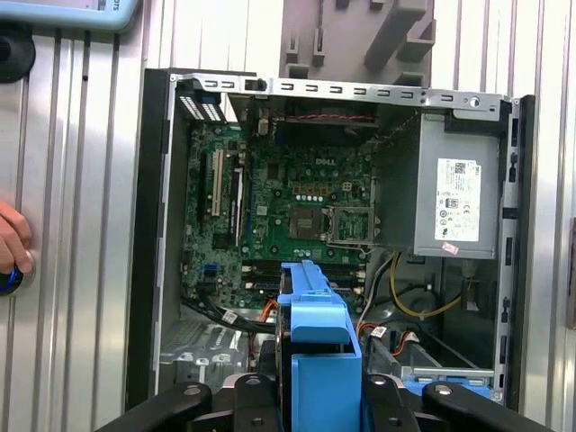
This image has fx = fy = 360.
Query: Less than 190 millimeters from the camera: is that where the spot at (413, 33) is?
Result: No
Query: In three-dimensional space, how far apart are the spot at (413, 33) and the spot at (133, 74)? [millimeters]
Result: Approximately 387 millimeters
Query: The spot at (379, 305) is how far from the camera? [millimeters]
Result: Approximately 488 millimeters
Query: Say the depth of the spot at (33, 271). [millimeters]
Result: Approximately 483 millimeters
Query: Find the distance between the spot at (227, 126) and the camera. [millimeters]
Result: Approximately 476 millimeters
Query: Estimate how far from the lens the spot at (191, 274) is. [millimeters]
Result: Approximately 470 millimeters
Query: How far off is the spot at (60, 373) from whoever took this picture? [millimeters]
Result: Approximately 486 millimeters
